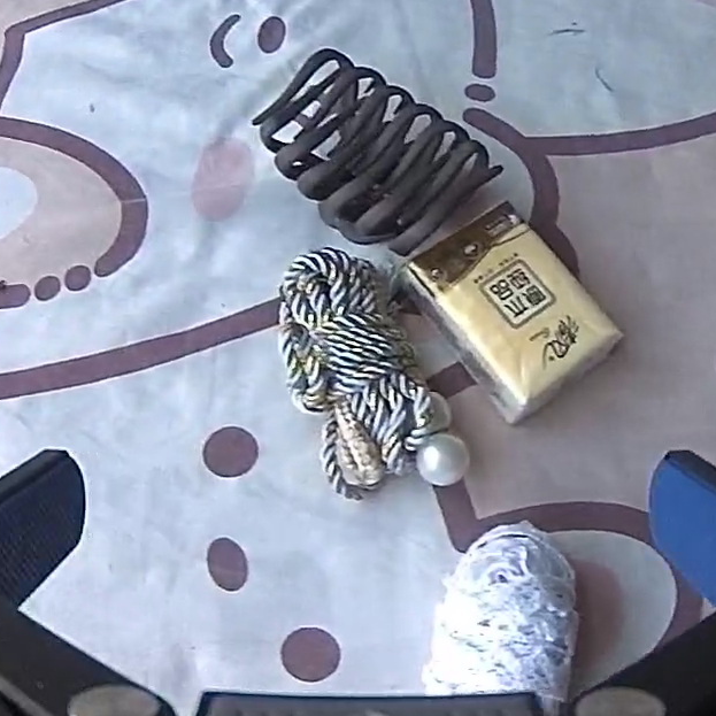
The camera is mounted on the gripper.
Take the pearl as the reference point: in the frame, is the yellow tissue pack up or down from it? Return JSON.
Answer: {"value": "up"}
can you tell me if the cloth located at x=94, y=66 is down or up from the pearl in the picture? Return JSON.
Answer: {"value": "up"}
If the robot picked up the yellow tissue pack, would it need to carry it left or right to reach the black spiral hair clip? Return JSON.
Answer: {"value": "left"}
